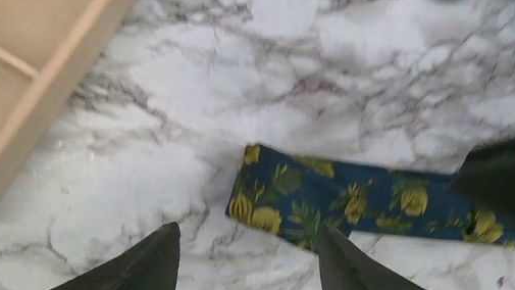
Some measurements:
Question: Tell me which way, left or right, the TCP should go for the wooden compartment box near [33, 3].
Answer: Left

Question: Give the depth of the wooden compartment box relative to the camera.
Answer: 8.7 inches

